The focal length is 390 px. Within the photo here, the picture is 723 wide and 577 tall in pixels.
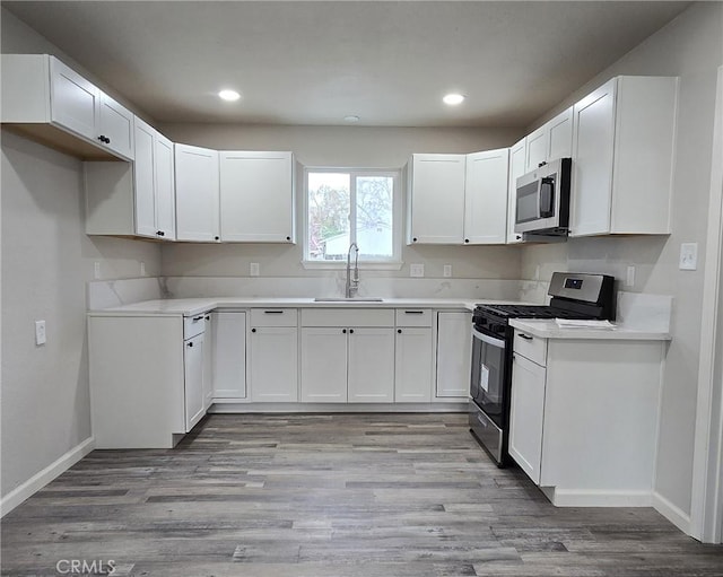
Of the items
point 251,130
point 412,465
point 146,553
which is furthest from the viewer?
point 251,130

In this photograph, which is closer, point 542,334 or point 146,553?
point 146,553

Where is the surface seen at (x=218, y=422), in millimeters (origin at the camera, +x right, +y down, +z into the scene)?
(-1149, 1081, 3170)

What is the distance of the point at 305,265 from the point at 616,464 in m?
2.82

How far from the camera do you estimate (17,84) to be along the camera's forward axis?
5.91ft

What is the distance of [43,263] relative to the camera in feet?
7.22

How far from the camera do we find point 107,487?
2225 mm

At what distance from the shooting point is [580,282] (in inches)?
102

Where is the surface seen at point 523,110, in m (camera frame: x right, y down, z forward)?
(1.37, -1.51, 3.34)

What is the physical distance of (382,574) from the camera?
5.25 feet

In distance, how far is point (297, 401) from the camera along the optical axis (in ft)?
10.9

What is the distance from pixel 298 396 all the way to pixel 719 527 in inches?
104

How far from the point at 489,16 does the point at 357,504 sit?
264cm

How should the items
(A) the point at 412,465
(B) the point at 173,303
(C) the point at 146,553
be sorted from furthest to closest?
(B) the point at 173,303 > (A) the point at 412,465 > (C) the point at 146,553

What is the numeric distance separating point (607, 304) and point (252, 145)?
10.5ft

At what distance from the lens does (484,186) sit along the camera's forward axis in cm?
341

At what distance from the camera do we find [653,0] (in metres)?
1.89

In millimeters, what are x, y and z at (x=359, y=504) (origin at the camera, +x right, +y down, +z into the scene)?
(-9, 1136, 2076)

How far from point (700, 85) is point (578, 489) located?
81.9 inches

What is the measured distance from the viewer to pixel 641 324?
2.15 metres

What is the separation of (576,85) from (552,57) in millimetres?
537

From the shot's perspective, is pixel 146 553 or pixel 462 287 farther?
pixel 462 287
